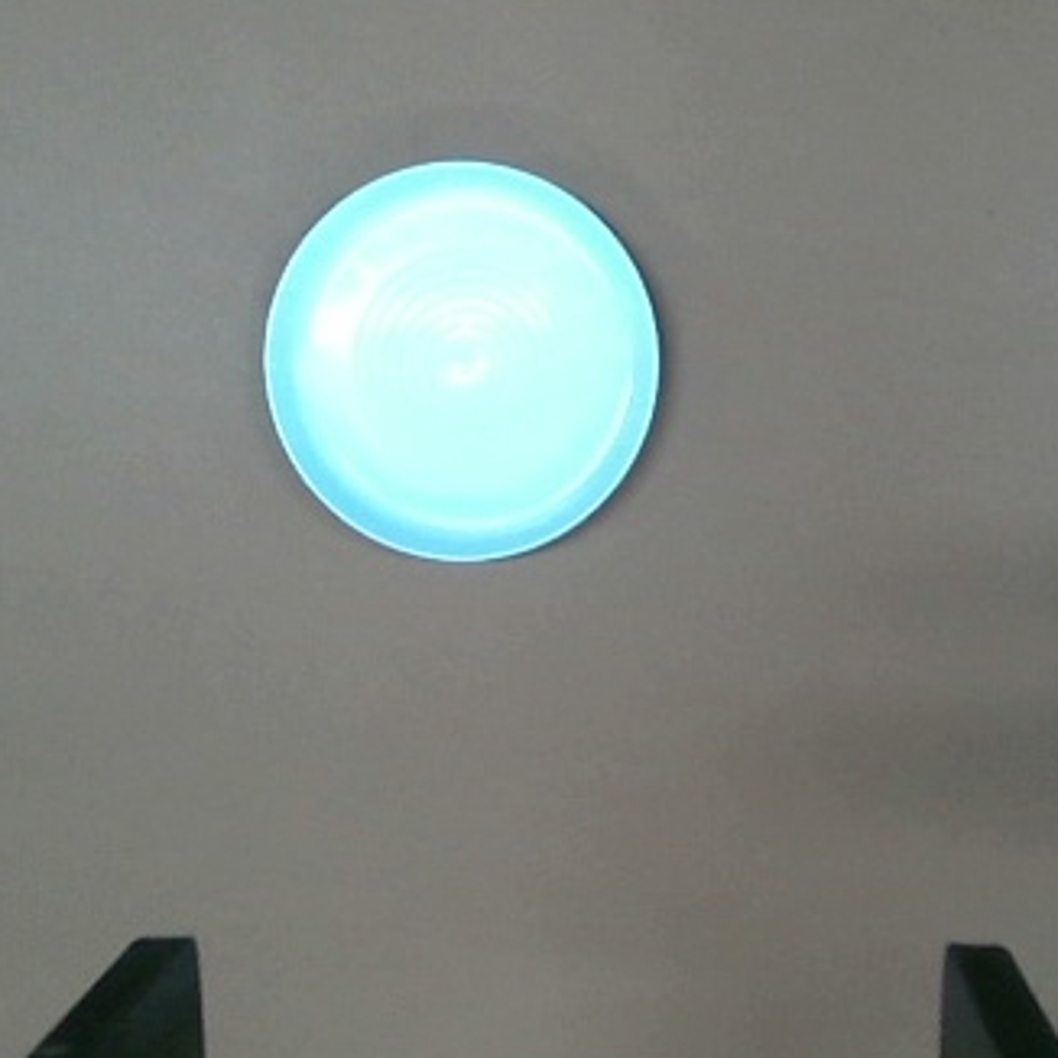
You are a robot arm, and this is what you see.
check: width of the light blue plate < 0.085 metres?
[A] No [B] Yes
[A] No
